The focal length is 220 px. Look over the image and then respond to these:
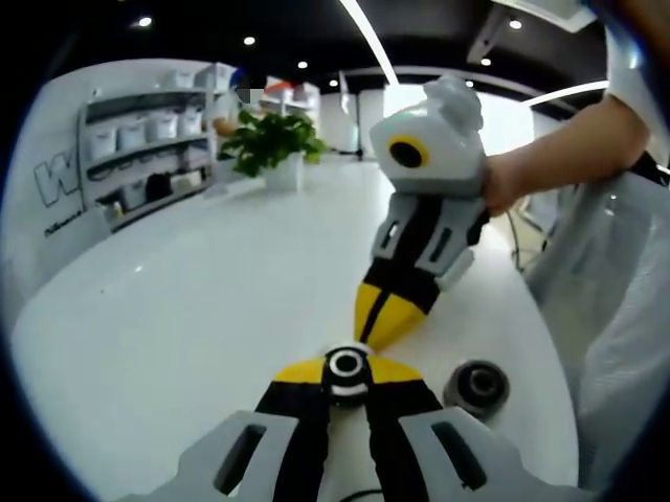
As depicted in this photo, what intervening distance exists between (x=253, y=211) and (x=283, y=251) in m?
0.273

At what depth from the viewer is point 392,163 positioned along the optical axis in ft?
0.460

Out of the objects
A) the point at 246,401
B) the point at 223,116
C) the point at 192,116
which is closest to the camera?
the point at 246,401

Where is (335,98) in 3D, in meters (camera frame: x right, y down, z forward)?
(-0.158, -3.695, 4.277)

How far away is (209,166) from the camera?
2317mm

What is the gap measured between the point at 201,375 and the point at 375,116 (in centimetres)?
551.0

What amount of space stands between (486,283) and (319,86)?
5754mm

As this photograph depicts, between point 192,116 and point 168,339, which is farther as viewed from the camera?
point 192,116

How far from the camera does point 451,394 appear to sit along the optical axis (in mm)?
95

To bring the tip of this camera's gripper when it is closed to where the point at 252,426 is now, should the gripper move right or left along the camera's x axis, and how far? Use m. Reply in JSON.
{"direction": "left", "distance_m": 0.030}

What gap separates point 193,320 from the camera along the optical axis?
17.6 cm

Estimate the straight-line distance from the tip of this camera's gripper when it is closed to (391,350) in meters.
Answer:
0.047

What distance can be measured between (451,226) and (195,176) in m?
2.682

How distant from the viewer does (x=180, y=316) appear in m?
0.180

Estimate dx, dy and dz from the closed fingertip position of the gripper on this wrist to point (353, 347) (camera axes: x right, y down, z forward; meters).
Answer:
(0.003, -0.001, 0.015)

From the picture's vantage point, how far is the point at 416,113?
106mm

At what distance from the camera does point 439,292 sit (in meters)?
0.131

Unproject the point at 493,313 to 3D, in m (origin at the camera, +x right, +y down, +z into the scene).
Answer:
(0.143, 0.054, 0.170)

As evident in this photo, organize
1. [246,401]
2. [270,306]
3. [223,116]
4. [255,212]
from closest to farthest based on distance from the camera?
[246,401] < [270,306] < [255,212] < [223,116]

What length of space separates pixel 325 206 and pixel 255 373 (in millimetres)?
427

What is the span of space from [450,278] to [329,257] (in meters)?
0.180

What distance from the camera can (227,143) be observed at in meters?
0.605

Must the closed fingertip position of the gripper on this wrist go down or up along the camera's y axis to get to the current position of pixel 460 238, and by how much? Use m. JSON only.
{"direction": "up", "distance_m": 0.069}

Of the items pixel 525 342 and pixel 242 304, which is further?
pixel 242 304

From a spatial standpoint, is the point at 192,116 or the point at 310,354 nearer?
the point at 310,354

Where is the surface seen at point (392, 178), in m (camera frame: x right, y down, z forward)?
(0.037, -0.058, 0.156)

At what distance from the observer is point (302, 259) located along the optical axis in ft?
0.915
